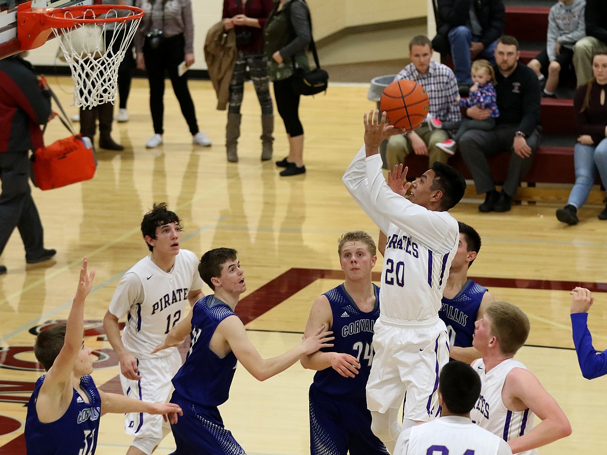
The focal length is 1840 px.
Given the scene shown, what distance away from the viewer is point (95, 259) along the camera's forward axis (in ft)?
55.6

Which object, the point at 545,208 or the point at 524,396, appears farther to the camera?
the point at 545,208

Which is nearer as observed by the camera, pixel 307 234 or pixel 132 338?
pixel 132 338

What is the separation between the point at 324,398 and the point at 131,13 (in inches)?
219

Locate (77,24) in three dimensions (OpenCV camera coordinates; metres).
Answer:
(-1.25, -1.12, 10.14)

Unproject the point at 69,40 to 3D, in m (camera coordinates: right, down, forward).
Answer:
(-1.30, -1.04, 10.22)

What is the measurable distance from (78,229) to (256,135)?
8.64 m

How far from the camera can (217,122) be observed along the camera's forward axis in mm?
29254

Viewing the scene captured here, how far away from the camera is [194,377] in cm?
837

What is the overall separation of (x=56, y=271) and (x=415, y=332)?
866 cm

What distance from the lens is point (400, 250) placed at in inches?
331

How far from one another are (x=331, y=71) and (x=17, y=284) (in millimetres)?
21302

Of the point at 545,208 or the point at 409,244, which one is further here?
the point at 545,208

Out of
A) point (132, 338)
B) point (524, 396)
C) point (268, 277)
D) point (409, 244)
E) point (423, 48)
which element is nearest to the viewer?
point (524, 396)

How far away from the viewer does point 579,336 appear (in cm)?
758

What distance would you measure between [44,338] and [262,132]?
1807 cm

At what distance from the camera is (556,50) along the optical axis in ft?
69.6

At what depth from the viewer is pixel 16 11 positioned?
377 inches

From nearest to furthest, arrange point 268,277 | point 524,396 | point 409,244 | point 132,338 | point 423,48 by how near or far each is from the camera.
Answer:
point 524,396 < point 409,244 < point 132,338 < point 268,277 < point 423,48

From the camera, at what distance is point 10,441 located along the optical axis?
10.4 metres

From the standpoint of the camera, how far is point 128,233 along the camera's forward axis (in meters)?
18.6

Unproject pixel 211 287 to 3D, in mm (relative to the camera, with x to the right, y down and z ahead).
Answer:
(-427, 280, 8509)

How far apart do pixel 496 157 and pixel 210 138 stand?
26.8ft
